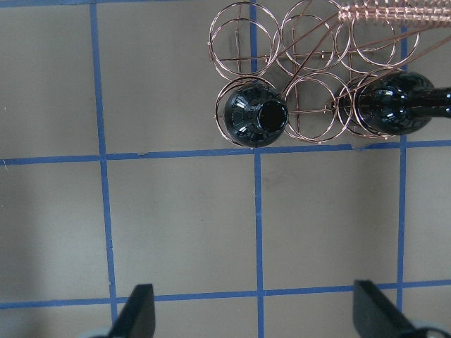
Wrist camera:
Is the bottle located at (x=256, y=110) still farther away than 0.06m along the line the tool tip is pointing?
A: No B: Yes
B
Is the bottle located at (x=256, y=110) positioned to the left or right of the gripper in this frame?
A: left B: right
B
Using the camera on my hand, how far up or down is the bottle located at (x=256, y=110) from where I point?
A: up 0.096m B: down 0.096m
A
